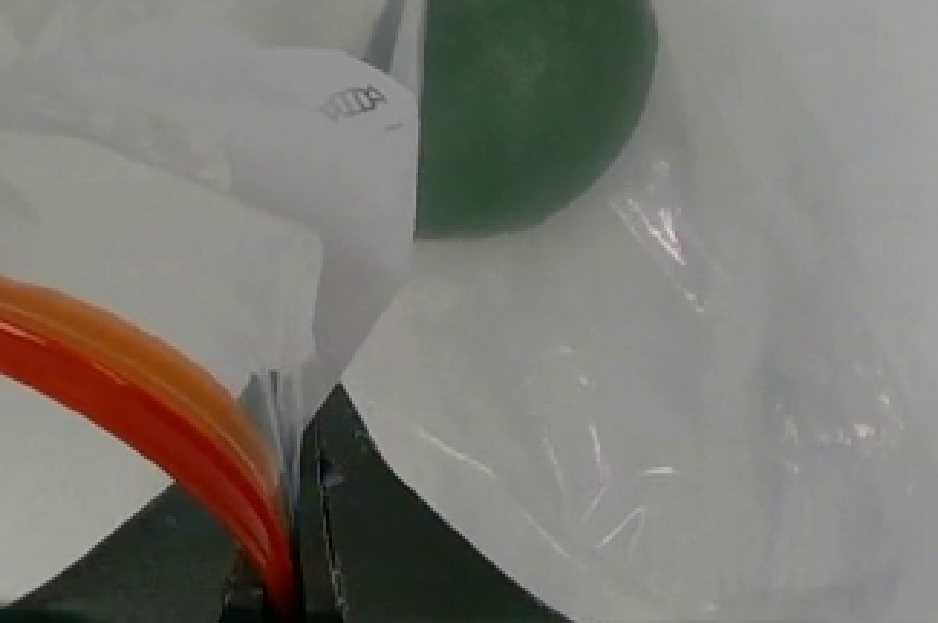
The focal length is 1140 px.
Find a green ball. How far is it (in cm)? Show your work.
Position in the image: (538, 1)
Edge pixels: (426, 66), (651, 76)
Apparent span = sqrt((651 - 426)^2 + (76 - 66)^2) = 225 px
Physical span: about 5.6 cm
Distance = focal length * physical span / apparent span = 1140 * 5.6 / 225 = 28.4 cm
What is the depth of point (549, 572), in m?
0.281
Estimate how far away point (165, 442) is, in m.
0.109
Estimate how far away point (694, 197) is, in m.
0.300
